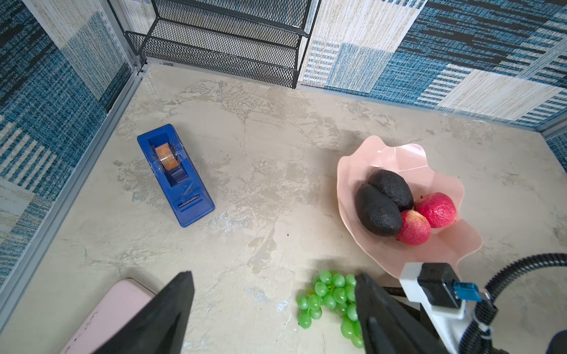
<question>I need the blue tape dispenser at the fruit bowl located at (453, 241). Do I move it left or right in the picture?</question>
<answer>right</answer>
<question>Relative to the blue tape dispenser, which way is the red apple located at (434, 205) in the photo: right or left?</question>
<answer>right</answer>
<question>Relative position in the image: is the blue tape dispenser right or left of the avocado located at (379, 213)?</question>
<answer>left</answer>
<question>Considering only the image's vertical axis, to reach the fruit bowl located at (453, 241), which way does the blue tape dispenser need to move?</question>
<answer>down</answer>
